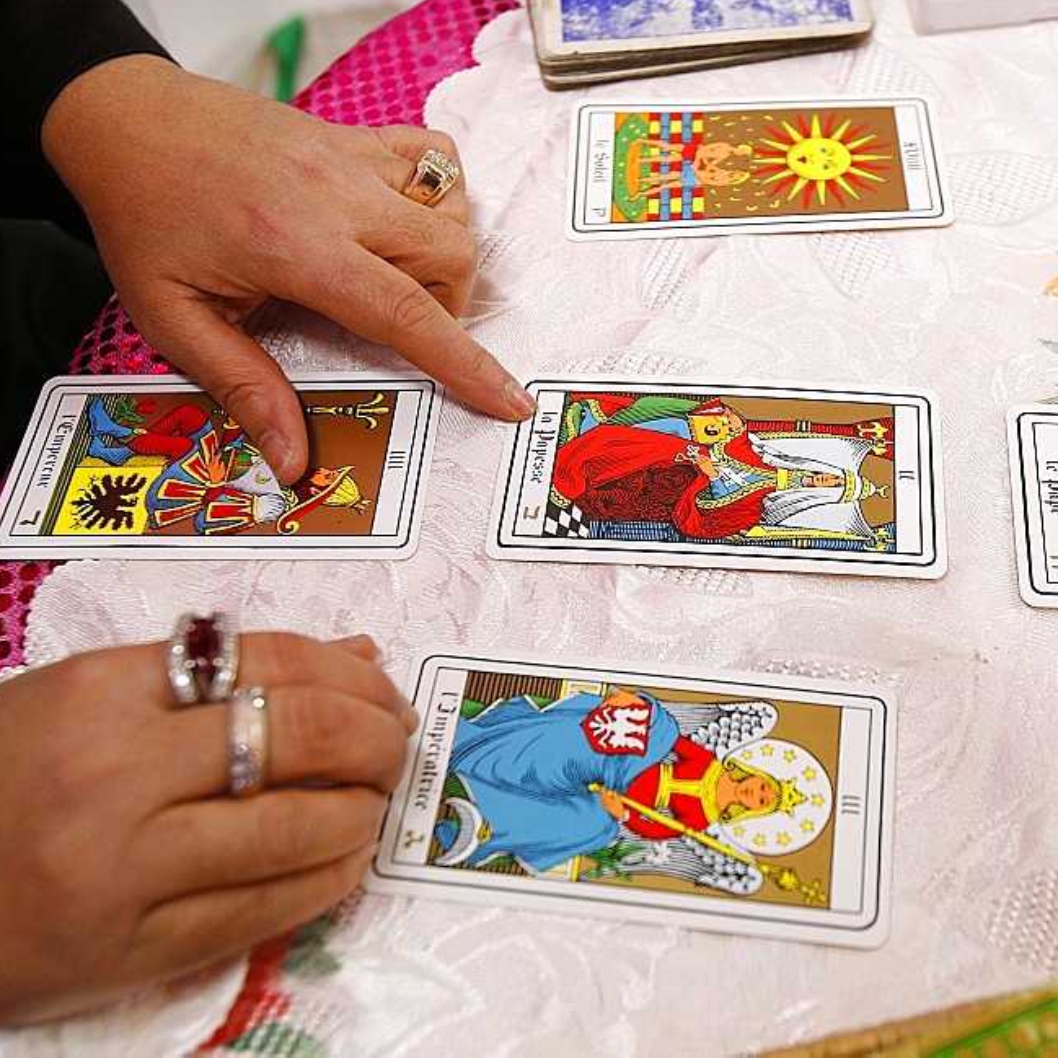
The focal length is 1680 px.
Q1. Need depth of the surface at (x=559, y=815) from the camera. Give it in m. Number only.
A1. 0.371

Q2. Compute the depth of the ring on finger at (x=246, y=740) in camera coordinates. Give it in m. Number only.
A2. 0.338

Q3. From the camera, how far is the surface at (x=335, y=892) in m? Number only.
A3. 0.350

